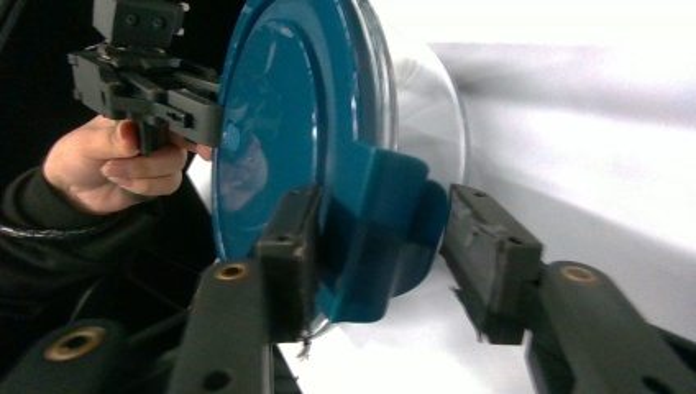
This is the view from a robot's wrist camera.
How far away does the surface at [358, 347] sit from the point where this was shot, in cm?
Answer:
17.6 centimetres
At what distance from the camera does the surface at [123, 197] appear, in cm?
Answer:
31.4 centimetres
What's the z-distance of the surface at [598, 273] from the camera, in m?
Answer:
0.068 metres
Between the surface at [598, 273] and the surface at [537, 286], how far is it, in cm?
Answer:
1.2 centimetres
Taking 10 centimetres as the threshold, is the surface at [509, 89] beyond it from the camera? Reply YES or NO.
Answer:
YES
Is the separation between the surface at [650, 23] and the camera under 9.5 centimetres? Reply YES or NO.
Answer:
NO
